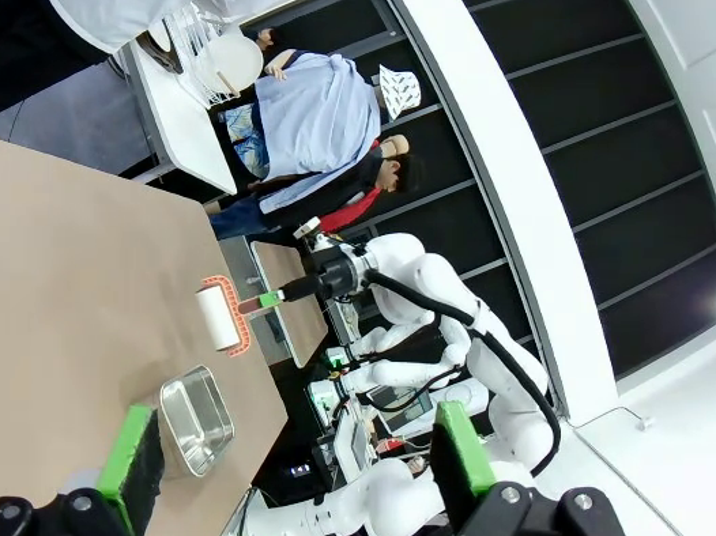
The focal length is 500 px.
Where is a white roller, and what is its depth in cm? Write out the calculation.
Pixel: (213, 302)
Edge pixels: (207, 289), (229, 348)
Size in the image = sqrt((229 - 207)**2 + (348 - 289)**2) = 63 px
Real size ~ 10.0 cm
Depth = focal length * real size / size in the image = 500 * 10.0 / 63 = 79.4 cm
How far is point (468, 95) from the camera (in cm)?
386.7
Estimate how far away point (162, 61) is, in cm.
138.4
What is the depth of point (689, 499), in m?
2.25
